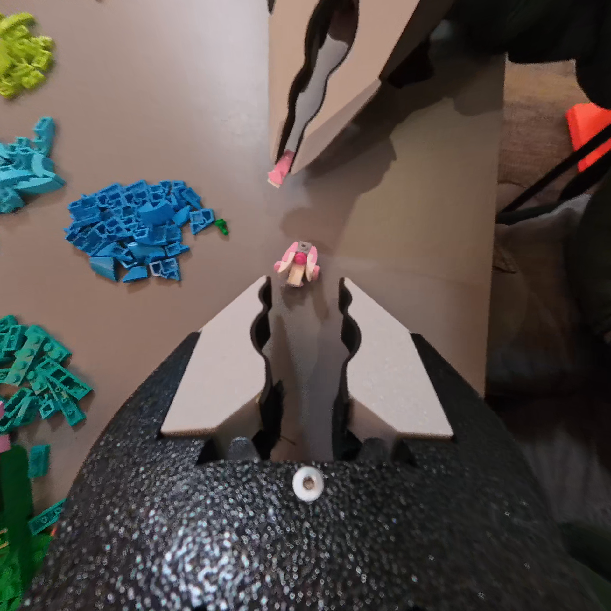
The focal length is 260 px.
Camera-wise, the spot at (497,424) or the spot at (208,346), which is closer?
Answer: spot at (497,424)
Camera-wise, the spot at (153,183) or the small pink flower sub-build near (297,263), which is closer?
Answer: small pink flower sub-build near (297,263)
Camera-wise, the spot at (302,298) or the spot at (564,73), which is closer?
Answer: spot at (302,298)
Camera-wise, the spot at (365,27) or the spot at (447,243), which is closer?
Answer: spot at (365,27)
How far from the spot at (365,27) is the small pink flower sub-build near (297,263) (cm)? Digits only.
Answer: 11.7
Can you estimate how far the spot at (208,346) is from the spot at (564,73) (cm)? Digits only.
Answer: 171.2
